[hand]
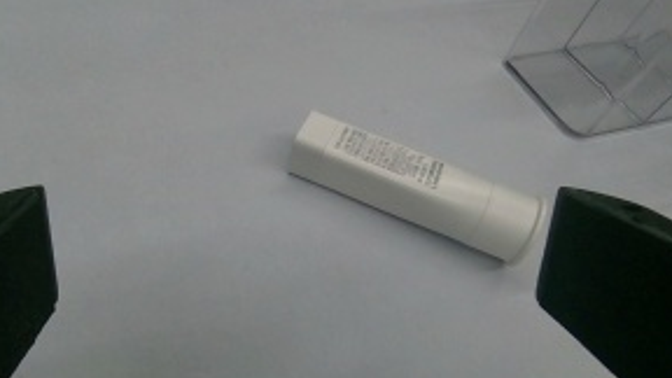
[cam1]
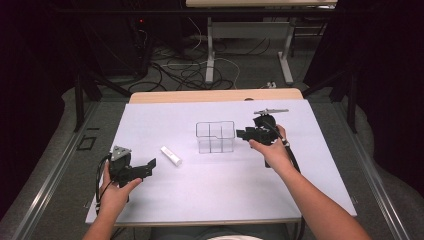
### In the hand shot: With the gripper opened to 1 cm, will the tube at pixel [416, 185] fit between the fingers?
no

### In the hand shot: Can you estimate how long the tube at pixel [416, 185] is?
~8.7 cm

